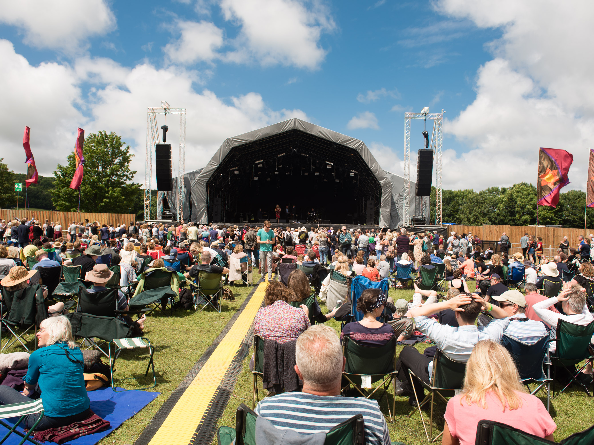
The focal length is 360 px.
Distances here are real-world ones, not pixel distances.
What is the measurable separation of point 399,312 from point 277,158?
2020cm

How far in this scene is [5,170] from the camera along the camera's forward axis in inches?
1537

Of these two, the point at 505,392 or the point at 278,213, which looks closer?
the point at 505,392

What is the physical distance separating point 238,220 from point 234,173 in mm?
5743

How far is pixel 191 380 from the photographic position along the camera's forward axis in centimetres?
391

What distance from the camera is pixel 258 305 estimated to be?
732cm

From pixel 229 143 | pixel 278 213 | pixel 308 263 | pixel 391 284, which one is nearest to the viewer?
pixel 308 263

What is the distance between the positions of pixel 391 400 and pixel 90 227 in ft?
53.1

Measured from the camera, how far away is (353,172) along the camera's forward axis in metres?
24.0

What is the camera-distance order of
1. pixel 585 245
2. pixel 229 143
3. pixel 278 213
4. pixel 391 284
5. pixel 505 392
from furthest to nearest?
pixel 278 213, pixel 229 143, pixel 585 245, pixel 391 284, pixel 505 392

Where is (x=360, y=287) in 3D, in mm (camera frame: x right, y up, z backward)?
(929, -948, -5266)

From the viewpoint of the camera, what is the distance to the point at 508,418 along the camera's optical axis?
1.65 metres

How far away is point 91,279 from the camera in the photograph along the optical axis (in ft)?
16.6

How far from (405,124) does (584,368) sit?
644 inches

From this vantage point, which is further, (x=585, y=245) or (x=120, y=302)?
(x=585, y=245)

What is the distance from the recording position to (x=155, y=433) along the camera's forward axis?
293 centimetres

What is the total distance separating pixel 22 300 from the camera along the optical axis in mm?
4681

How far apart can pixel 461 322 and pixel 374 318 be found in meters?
0.77

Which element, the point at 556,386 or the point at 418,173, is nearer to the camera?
the point at 556,386

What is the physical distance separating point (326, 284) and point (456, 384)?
385cm

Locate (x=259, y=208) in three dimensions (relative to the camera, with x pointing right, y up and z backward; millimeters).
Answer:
(-3118, 1149, -30164)

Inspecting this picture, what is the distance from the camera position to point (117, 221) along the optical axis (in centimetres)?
2496

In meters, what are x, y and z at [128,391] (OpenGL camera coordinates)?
(-1.66, -1.66, -3.61)
